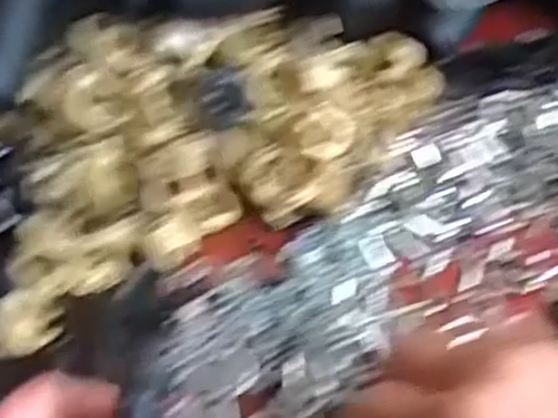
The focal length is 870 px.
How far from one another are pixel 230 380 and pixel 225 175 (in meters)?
0.096

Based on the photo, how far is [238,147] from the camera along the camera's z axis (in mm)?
400

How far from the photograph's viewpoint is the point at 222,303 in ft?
1.241

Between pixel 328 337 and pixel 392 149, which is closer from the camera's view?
pixel 328 337

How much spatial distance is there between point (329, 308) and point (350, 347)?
0.062ft

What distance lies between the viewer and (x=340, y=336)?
0.365 metres

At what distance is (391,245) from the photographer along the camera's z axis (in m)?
0.388

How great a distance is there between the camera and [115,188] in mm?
370

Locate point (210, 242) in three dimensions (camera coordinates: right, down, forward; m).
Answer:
(-0.031, 0.015, 0.388)

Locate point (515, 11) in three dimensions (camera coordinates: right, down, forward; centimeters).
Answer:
(12.2, -10.2, 44.6)

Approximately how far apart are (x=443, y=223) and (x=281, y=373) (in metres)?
0.102

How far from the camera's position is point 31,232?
362 mm

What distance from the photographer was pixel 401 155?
0.409 m

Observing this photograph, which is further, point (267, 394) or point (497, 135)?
point (497, 135)

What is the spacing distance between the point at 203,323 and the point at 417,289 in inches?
3.75

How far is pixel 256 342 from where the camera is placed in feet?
1.204

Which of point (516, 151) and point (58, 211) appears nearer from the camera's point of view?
point (58, 211)

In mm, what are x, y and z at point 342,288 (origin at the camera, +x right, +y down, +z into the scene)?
(27, 34, 372)

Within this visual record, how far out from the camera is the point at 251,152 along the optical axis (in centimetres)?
40.1

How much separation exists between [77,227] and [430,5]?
0.203 metres

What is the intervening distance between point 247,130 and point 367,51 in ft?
0.231
